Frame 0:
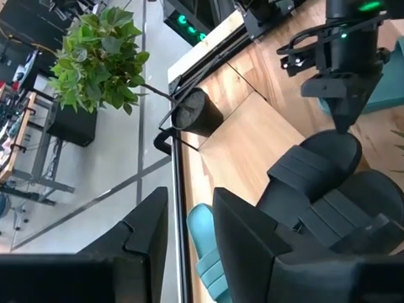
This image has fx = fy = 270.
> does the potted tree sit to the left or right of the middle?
left
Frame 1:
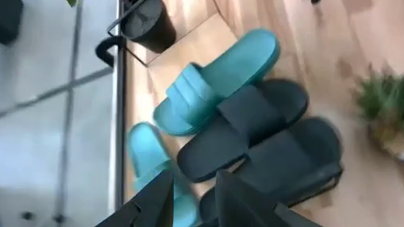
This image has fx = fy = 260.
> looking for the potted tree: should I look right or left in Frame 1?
right
